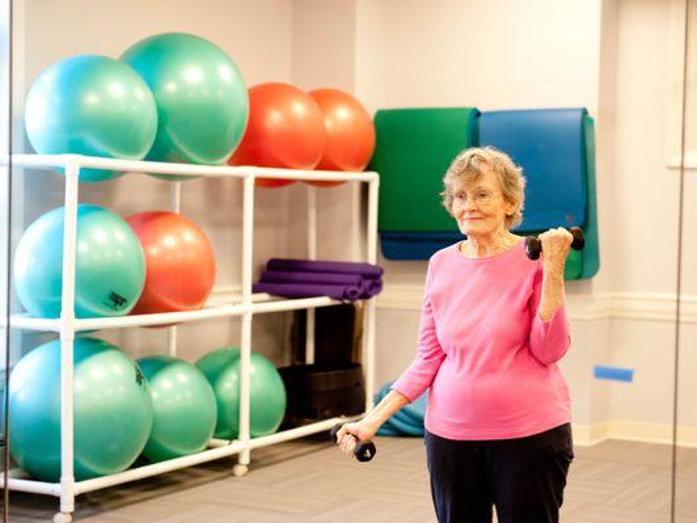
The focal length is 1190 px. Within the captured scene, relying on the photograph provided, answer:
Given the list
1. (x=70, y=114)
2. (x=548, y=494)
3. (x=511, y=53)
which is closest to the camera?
(x=548, y=494)

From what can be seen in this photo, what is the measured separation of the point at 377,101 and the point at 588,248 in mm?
1129

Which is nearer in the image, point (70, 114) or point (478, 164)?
point (478, 164)

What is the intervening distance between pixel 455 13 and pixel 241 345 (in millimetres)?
1564

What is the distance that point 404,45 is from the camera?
492 cm

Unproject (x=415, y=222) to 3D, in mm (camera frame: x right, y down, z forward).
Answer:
(276, -161, 4892)

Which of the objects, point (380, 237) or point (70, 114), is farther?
point (380, 237)

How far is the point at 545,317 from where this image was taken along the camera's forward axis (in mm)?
2111

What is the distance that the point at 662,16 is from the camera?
408cm

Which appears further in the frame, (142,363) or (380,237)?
(380,237)

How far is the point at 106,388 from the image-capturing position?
3.68 metres

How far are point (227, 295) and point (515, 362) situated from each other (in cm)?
281

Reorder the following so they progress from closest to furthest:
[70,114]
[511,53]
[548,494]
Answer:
[548,494] → [70,114] → [511,53]

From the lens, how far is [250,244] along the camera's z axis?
4.47 meters

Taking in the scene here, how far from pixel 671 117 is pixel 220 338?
204 cm

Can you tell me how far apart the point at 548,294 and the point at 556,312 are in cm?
4

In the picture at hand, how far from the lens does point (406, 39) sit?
193 inches

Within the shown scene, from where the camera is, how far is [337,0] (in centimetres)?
523

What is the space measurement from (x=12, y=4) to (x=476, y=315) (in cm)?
112

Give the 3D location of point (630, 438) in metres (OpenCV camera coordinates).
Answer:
(1.00, 0.63, 4.25)

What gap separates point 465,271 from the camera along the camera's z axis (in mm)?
2232

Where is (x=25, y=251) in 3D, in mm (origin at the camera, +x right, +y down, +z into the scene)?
(-981, -32, 3620)

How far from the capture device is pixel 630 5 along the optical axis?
443 centimetres
